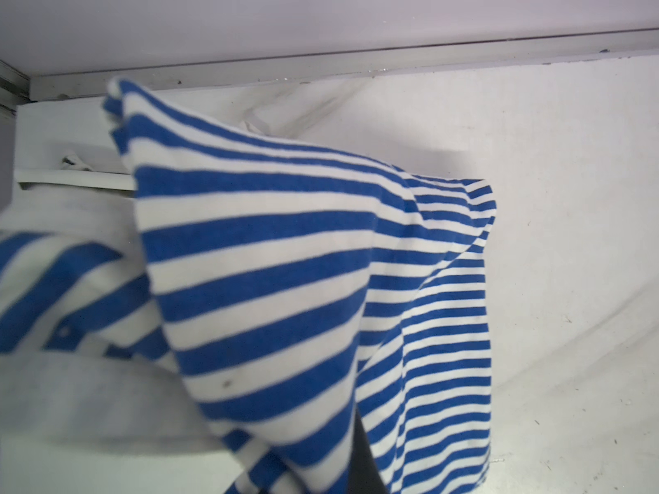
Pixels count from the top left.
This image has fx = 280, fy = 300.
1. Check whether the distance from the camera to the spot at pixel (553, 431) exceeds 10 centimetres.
yep
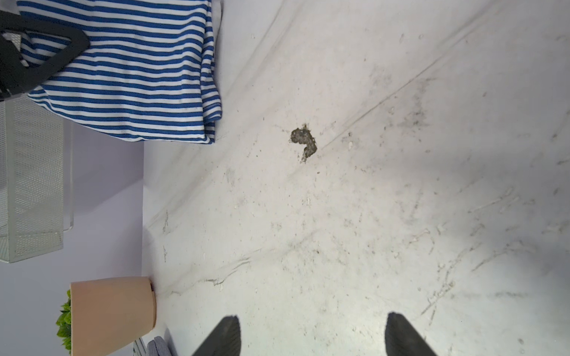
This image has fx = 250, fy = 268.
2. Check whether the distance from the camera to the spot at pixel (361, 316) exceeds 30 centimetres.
nope
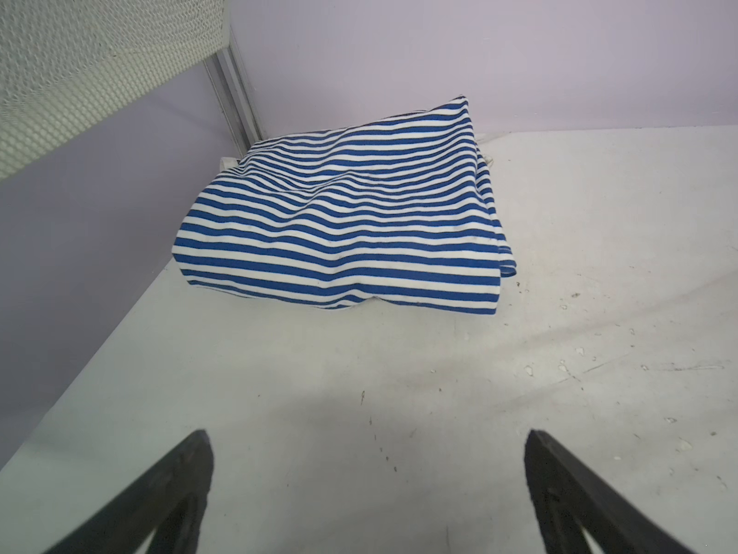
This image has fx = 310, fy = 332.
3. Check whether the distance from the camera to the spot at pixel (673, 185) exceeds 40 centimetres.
nope
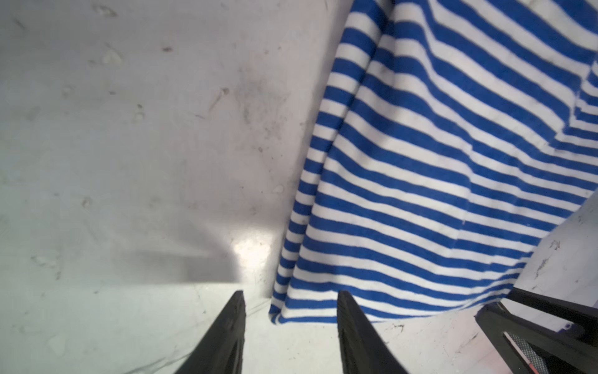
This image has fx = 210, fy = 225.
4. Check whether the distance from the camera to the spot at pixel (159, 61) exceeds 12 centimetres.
nope
